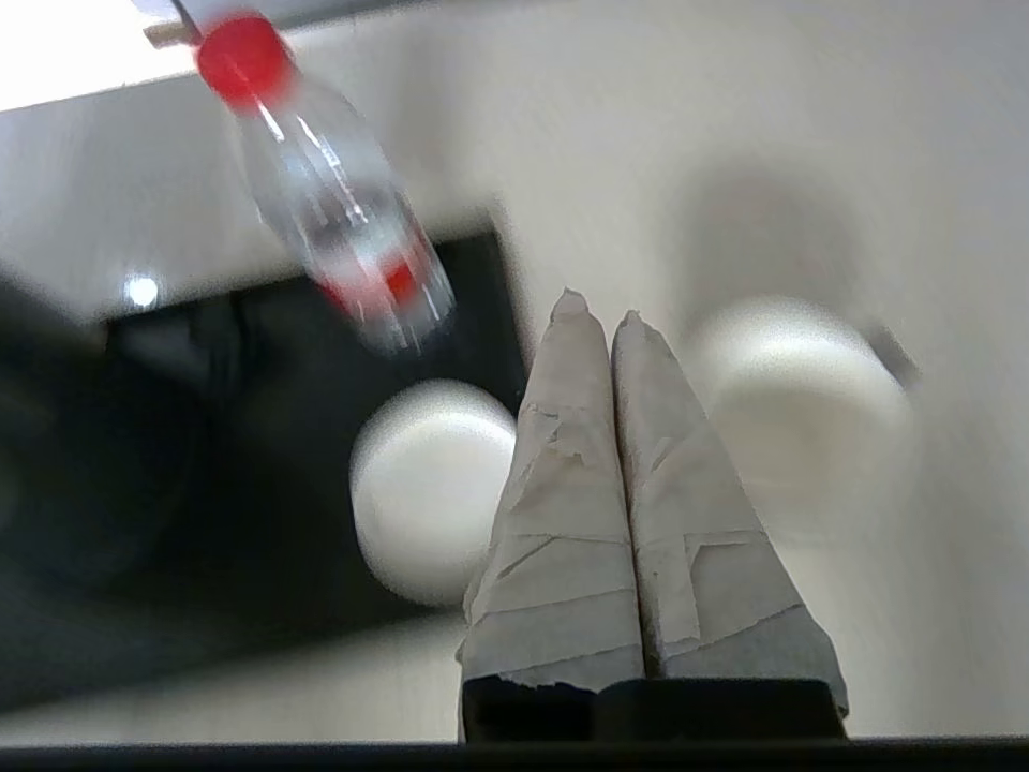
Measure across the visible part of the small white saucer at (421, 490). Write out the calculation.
Real span ≈ 12.3 cm
Edge pixels: (392, 591), (454, 381)
Span in pixels = √((454 − 392)² + (591 − 381)²) = 219 px
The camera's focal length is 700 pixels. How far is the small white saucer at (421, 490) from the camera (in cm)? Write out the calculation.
Depth = focal length × real span ÷ span in pixels = 700 × 12.3 ÷ 219 = 39.3 cm
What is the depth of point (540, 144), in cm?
46.2
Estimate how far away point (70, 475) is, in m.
0.336
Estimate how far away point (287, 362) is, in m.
0.427
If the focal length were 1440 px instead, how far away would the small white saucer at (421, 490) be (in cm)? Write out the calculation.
Depth = focal length × real span ÷ span in pixels = 1440 × 12.3 ÷ 219 = 80.9 cm
